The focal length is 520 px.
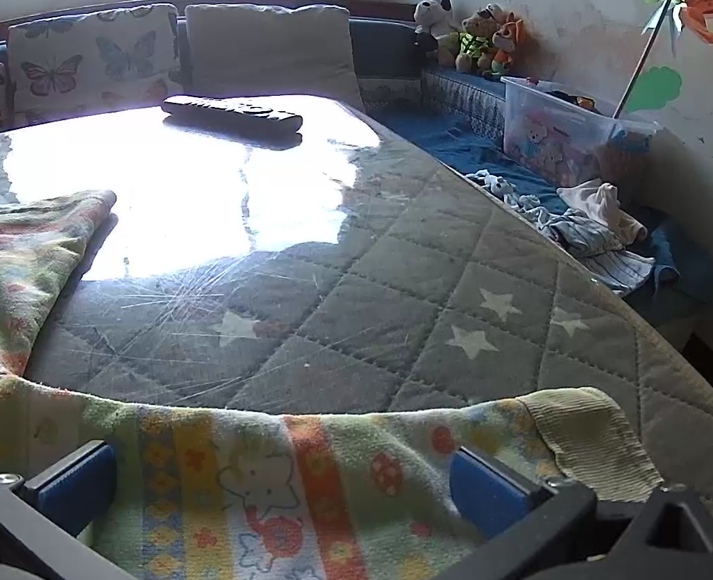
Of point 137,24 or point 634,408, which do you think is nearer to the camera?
point 634,408

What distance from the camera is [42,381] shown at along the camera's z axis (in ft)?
0.564

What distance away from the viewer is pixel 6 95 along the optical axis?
1.358 m

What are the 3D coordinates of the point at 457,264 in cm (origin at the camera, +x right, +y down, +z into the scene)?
(5.6, -1.4, 28.2)

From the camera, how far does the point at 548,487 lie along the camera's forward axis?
0.293ft

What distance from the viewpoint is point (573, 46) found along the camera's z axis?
145.7 centimetres

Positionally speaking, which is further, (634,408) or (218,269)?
(218,269)

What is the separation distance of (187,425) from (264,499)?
32mm

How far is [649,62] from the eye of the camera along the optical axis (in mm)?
1068

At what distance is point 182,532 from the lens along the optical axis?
124 mm

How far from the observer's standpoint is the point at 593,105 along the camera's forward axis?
4.576 ft

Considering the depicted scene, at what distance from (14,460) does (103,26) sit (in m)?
1.734

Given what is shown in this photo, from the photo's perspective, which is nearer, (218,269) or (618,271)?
(218,269)

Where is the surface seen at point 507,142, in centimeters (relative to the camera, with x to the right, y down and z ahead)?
(45.9, -44.1, 145.7)

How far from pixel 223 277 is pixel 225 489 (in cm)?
13.1

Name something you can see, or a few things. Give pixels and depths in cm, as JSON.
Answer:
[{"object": "ribbed green cuff", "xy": [595, 442], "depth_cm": 15.4}, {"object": "remote control", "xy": [232, 114], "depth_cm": 47.1}, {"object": "quilted table cover", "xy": [351, 303], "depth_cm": 24.0}, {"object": "toy bin", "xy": [567, 128], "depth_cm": 124.6}]

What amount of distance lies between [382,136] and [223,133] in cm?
15.0

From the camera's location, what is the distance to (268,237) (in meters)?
0.287
